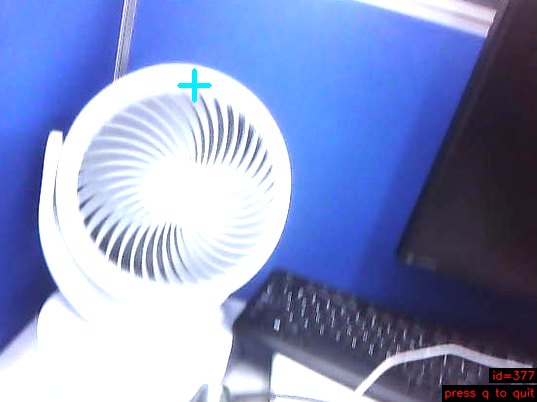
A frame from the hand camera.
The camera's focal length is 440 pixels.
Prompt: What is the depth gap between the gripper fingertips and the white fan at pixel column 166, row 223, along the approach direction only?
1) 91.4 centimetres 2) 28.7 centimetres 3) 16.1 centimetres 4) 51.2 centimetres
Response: 2

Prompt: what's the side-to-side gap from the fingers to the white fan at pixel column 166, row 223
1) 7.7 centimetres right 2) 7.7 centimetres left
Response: 2

